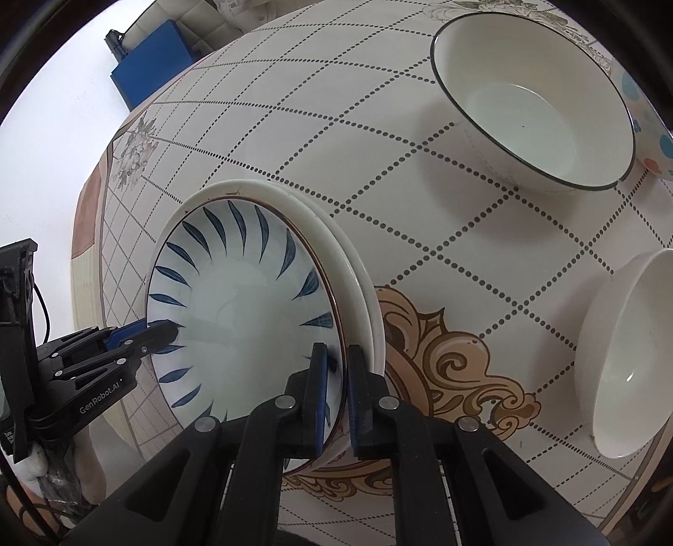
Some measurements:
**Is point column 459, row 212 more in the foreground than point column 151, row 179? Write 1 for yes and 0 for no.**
1

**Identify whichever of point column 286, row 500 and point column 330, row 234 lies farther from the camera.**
point column 286, row 500

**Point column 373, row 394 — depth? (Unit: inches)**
roughly 3.2 inches

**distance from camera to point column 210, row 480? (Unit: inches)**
roughly 1.9 inches

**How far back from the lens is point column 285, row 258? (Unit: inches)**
roughly 5.5 inches

